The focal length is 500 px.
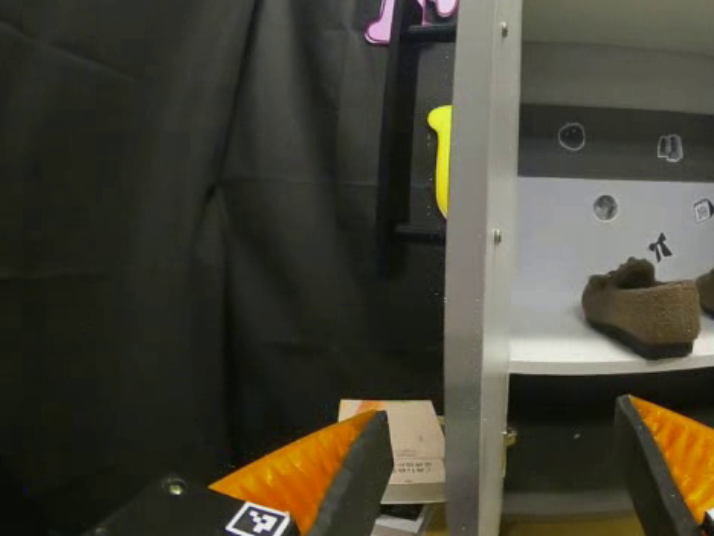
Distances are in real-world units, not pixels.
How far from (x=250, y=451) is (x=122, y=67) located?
124.3 centimetres

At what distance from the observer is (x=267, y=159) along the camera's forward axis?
4.029 feet

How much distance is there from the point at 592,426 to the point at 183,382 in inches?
40.80

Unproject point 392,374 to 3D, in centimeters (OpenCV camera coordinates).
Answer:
(8.2, 32.4, 126.8)

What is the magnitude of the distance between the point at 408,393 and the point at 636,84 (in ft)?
3.340

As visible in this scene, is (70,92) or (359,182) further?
(359,182)

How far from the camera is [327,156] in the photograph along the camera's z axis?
119.6 cm

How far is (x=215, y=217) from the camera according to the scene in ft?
4.229

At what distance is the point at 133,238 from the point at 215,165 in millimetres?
351

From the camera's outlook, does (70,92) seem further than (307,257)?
No

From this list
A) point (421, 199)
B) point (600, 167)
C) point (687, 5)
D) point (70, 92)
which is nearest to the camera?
point (687, 5)

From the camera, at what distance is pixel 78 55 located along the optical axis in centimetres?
82.6

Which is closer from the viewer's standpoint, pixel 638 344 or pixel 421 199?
pixel 638 344

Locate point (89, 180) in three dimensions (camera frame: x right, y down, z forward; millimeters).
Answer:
(-604, -172, 942)

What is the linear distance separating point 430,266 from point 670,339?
2.702ft

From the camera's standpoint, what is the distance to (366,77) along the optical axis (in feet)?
3.755

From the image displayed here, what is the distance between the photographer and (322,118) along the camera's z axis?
1183 millimetres

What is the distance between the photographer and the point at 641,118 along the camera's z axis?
575mm

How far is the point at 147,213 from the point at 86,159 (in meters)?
0.226

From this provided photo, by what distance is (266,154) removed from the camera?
4.025 feet

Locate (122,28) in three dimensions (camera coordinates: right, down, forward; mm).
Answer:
(-584, -561, 900)

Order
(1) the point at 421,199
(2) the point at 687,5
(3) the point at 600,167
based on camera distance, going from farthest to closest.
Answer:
(1) the point at 421,199
(3) the point at 600,167
(2) the point at 687,5

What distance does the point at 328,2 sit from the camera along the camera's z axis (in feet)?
3.705
